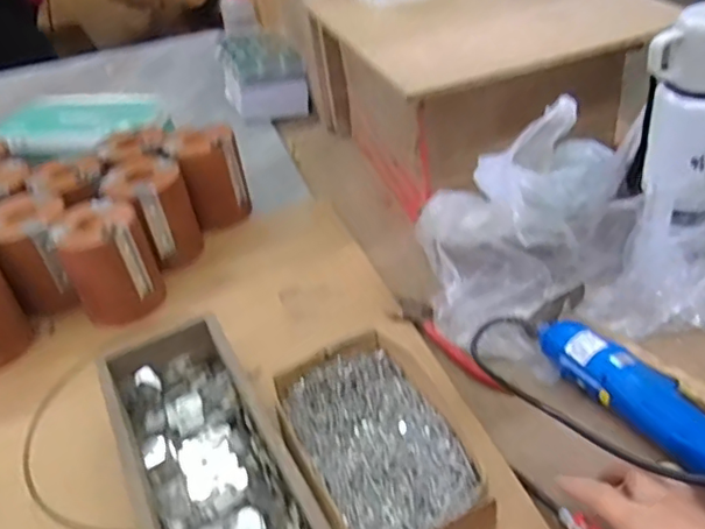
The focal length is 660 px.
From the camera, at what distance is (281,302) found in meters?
0.67

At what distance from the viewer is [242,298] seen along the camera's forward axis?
67.4 centimetres

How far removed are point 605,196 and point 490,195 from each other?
4.24 inches

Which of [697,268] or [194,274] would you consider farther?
[194,274]

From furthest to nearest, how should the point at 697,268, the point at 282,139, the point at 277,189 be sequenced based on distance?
the point at 282,139, the point at 277,189, the point at 697,268

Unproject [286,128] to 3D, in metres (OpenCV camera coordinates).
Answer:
(-0.096, -0.197, 0.969)

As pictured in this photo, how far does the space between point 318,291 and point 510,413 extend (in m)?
0.24

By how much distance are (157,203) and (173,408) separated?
0.768 ft

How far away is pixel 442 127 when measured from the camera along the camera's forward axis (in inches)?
25.23

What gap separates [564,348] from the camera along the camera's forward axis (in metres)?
0.54

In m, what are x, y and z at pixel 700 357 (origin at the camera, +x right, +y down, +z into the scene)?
(0.303, 0.081, 0.556)

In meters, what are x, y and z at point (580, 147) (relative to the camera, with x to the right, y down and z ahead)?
(0.226, -0.116, 0.642)

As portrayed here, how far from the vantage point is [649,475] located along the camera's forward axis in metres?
0.40

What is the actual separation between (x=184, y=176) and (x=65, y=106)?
0.852 feet

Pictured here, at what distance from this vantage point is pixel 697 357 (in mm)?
557

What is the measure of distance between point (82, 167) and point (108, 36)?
130.2 centimetres

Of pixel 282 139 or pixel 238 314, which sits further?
pixel 282 139

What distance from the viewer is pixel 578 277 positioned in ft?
2.08

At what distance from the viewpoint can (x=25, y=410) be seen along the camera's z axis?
59.4 cm

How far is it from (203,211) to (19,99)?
61.4 centimetres

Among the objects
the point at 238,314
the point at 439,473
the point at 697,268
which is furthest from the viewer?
the point at 238,314

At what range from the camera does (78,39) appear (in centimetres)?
183.7

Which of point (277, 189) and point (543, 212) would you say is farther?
point (277, 189)
